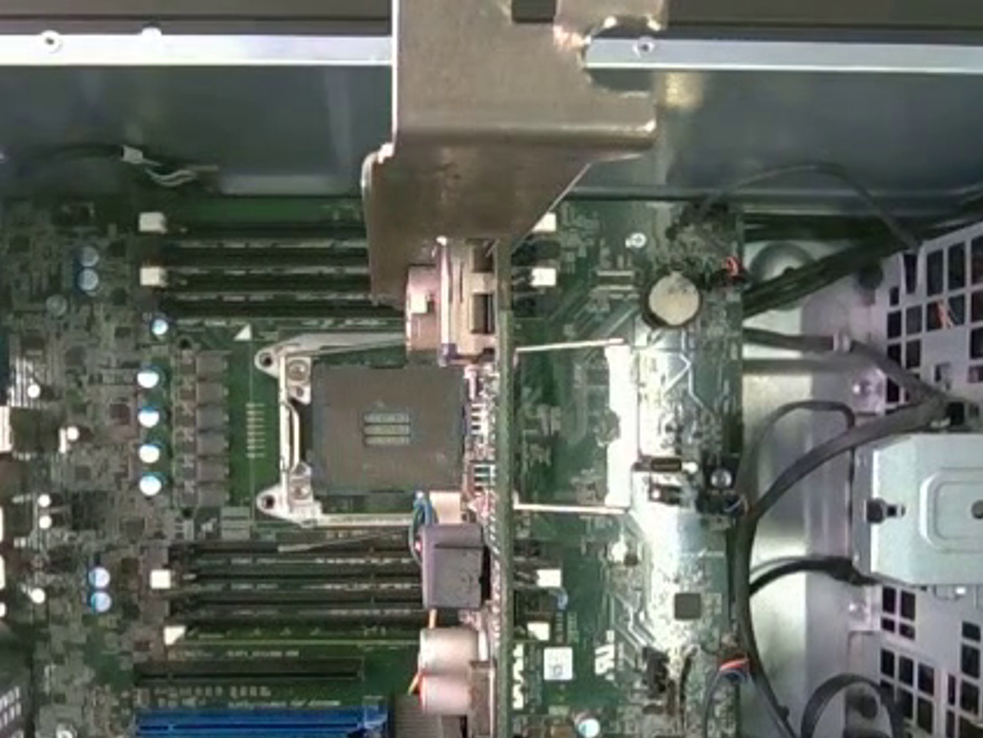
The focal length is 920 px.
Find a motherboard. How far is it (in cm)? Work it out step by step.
Location: (246, 463)
Endpoints: (7, 540), (726, 518)
Apparent size = sqrt((726 - 7)^2 + (540 - 518)^2) = 719 px
Real size: about 28.5 cm
Distance from the camera = focal length * real size / apparent size = 920 * 28.5 / 719 = 36.5 cm
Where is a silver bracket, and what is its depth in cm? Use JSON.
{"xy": [967, 510], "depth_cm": 29.1}
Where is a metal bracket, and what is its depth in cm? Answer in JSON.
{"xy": [505, 117], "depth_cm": 8.3}
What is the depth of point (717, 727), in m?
0.37
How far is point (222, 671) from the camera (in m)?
0.36
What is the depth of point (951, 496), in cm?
29.0
